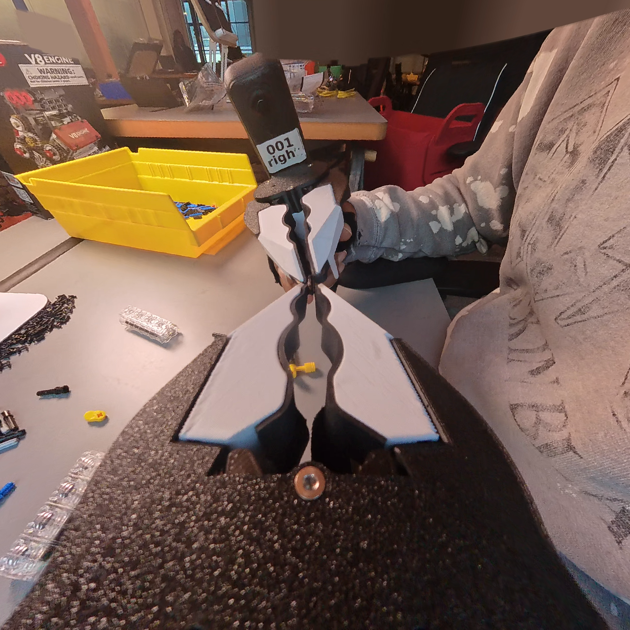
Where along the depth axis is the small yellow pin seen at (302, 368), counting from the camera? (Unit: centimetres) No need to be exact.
around 26 cm
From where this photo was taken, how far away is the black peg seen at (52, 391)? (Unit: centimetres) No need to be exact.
around 24 cm
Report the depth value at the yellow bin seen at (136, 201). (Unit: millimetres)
around 357 mm
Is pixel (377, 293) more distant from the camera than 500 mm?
no
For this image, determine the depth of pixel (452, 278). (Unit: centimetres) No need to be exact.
around 43 cm
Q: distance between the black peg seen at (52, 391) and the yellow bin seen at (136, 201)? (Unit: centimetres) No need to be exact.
around 25 cm
